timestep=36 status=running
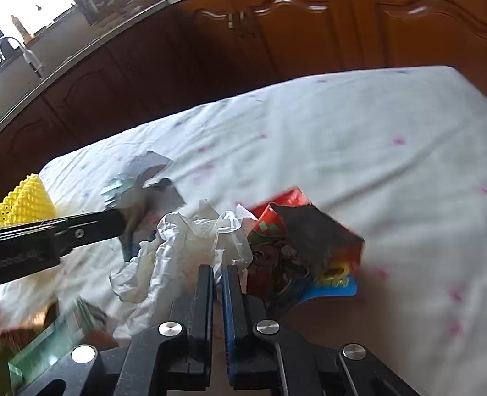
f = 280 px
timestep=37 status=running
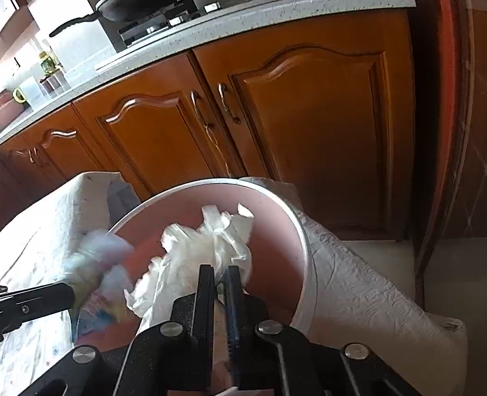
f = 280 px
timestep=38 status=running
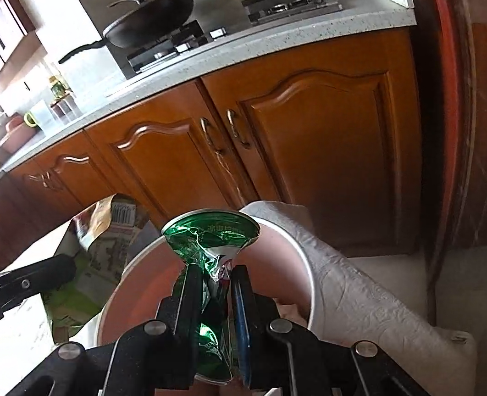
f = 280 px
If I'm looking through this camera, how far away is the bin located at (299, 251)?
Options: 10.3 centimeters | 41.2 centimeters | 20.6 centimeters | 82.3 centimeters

20.6 centimeters

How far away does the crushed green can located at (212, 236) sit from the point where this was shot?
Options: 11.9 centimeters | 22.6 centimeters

11.9 centimeters

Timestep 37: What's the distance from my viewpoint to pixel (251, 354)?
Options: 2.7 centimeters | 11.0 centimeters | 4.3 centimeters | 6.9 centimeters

6.9 centimeters

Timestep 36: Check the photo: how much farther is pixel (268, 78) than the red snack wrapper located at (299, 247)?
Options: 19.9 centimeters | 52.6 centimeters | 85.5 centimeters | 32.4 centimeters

85.5 centimeters

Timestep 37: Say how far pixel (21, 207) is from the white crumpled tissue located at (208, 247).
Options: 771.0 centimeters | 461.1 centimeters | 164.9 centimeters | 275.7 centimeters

164.9 centimeters

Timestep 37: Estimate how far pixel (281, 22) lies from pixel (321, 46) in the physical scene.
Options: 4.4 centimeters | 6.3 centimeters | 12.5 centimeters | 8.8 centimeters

8.8 centimeters

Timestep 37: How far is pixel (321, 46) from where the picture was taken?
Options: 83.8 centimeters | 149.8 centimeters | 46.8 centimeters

46.8 centimeters

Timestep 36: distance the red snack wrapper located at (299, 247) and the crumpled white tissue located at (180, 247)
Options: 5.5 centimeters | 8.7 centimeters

5.5 centimeters

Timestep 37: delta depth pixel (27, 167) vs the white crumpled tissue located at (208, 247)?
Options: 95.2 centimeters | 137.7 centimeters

95.2 centimeters

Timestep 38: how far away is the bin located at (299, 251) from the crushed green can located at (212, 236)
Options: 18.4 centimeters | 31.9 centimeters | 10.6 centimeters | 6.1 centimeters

10.6 centimeters

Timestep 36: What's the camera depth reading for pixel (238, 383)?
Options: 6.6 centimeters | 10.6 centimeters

6.6 centimeters

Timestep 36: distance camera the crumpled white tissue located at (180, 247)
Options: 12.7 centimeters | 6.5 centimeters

12.7 centimeters

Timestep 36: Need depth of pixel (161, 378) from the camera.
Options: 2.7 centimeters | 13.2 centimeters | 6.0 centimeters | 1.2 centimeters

6.0 centimeters

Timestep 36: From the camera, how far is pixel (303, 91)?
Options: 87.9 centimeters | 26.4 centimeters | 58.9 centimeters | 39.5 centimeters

26.4 centimeters

